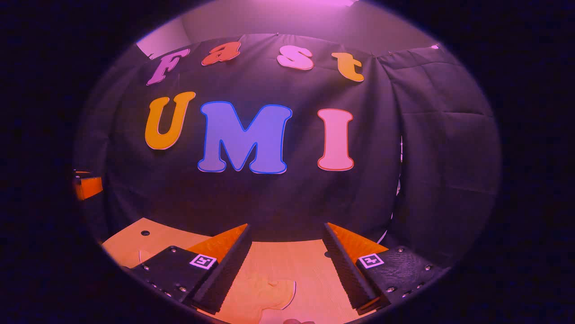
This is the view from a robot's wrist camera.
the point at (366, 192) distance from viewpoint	60.3 centimetres
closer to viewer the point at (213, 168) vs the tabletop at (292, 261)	The tabletop at (292, 261)
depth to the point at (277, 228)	60.2 centimetres
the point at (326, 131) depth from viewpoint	58.5 centimetres
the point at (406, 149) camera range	52.4 centimetres
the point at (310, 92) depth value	56.8 centimetres
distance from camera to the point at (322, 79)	57.1 centimetres
